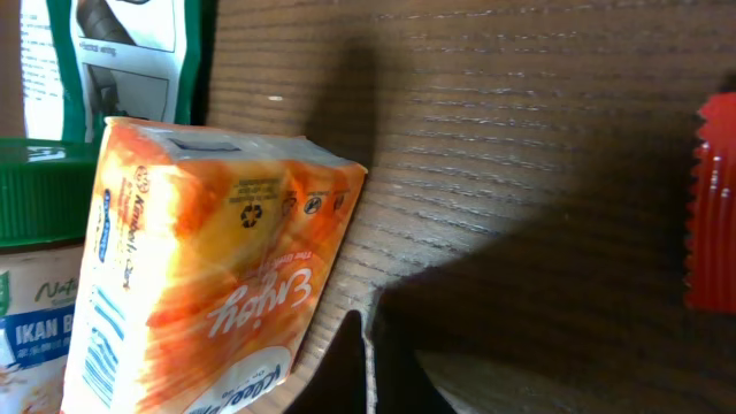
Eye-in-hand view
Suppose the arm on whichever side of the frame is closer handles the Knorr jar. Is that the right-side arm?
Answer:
no
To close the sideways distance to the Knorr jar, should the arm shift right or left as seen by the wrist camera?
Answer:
left
